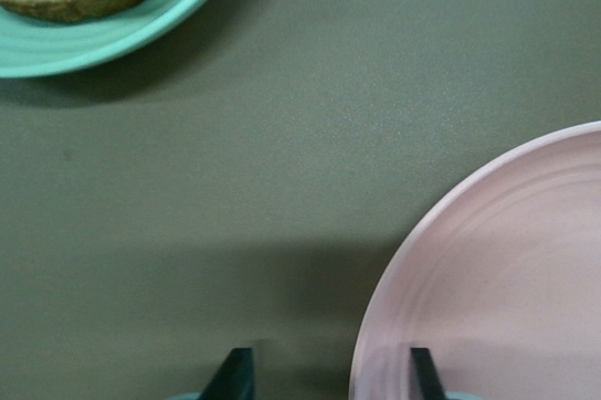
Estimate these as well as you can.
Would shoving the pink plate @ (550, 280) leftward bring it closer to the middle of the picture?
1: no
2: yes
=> 2: yes
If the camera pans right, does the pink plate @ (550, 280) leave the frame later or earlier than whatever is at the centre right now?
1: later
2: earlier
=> 1: later
